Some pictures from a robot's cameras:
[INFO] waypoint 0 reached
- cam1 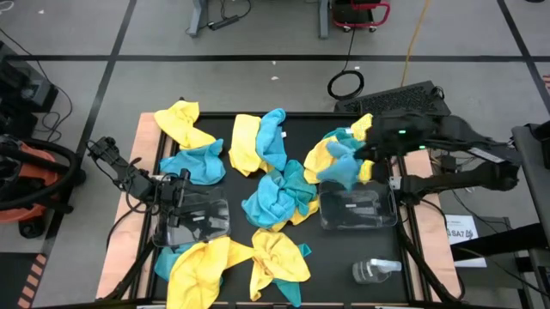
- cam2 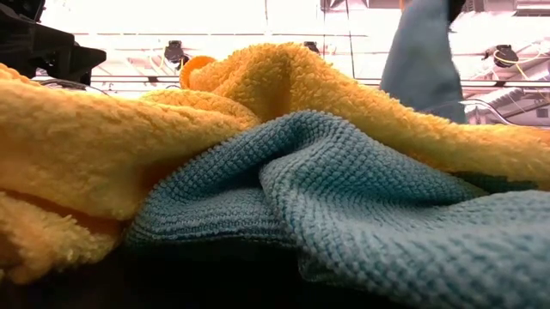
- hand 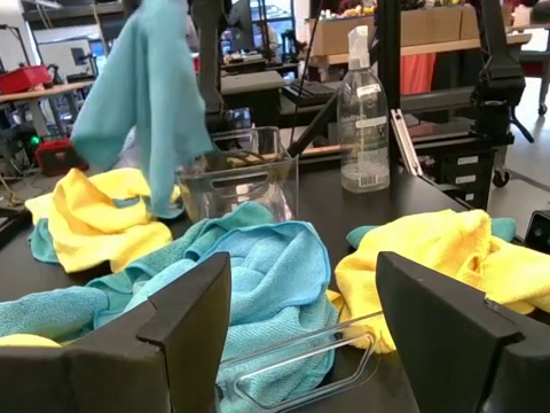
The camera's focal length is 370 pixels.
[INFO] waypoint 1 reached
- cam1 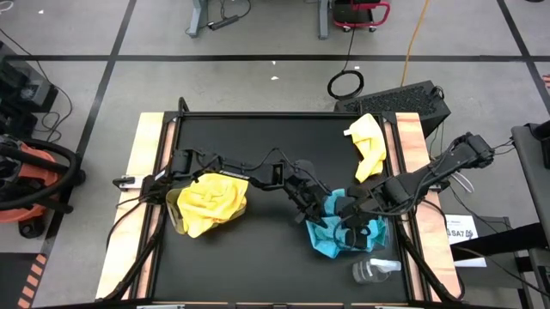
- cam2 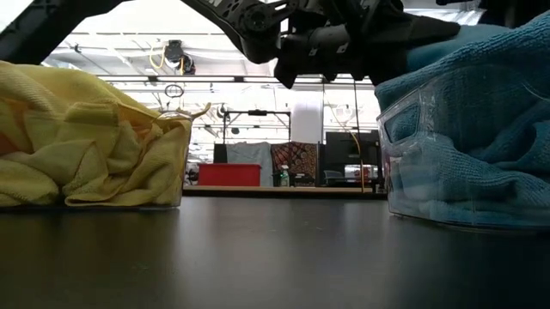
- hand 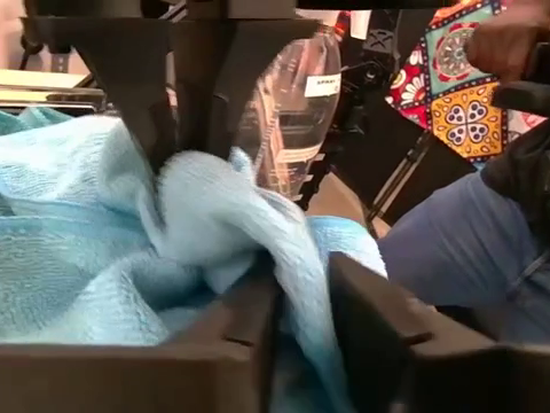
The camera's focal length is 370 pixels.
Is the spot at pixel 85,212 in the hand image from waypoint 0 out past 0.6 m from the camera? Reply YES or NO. NO
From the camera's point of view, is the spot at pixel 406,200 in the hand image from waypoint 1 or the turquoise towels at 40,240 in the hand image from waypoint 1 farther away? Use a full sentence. Of the turquoise towels at 40,240 in the hand image from waypoint 1 and the spot at pixel 406,200 in the hand image from waypoint 1, the one sitting further away is the spot at pixel 406,200 in the hand image from waypoint 1.
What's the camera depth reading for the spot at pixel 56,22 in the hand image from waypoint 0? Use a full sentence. In camera coordinates, the spot at pixel 56,22 in the hand image from waypoint 0 has a depth of 4.45 m.
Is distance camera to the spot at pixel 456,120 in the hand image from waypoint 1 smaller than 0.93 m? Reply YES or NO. NO
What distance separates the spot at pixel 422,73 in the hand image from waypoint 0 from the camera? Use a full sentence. The distance between the lens and the spot at pixel 422,73 in the hand image from waypoint 0 is 2.84 m.
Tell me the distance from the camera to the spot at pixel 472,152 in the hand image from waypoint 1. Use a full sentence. The spot at pixel 472,152 in the hand image from waypoint 1 appears at a camera distance of 1.65 m.
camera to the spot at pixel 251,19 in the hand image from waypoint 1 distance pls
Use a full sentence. Along the camera's viewing axis, the spot at pixel 251,19 in the hand image from waypoint 1 is 0.10 m out.
